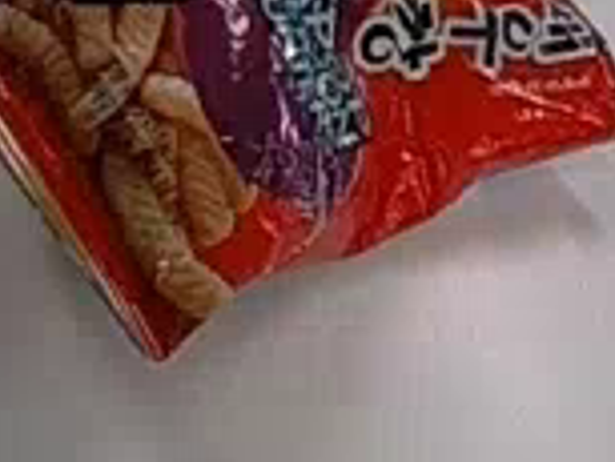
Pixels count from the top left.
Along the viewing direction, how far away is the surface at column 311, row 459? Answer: about 220 millimeters
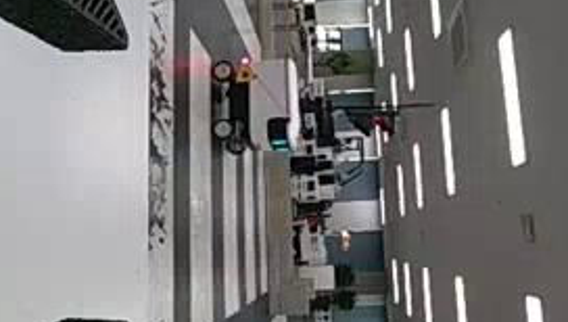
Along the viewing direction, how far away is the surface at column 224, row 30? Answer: about 4543 millimeters
